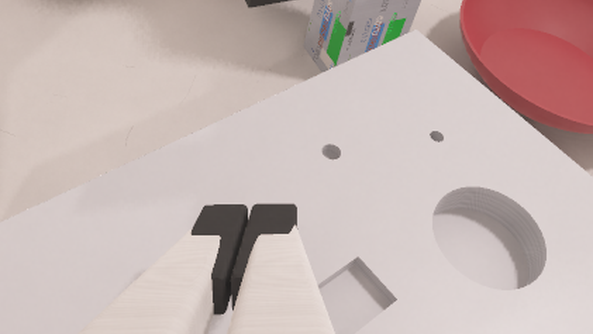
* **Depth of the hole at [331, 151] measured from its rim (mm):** 5
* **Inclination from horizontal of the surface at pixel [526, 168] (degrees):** 0
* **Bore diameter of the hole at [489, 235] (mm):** 37
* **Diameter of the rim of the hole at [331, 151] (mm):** 6
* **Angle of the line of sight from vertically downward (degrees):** 39
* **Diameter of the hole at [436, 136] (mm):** 5
